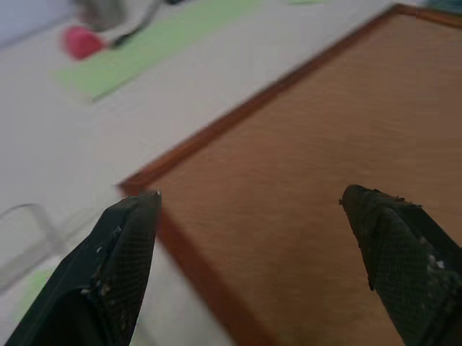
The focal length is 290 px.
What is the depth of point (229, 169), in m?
0.233
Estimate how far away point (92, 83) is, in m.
0.359
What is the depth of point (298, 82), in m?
0.289
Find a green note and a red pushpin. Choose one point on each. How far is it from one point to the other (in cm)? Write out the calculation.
Green note: pixel (110, 68), depth ≈ 37.7 cm
Red pushpin: pixel (82, 42), depth ≈ 39.5 cm
Offset across the image ≈ 6.5 cm
Depth offset = 39.5 − 37.7 = 1.8 cm
Total distance = √(offset across the image² + depth offset²) = √(6.5² + 1.8²) = 6.7 cm
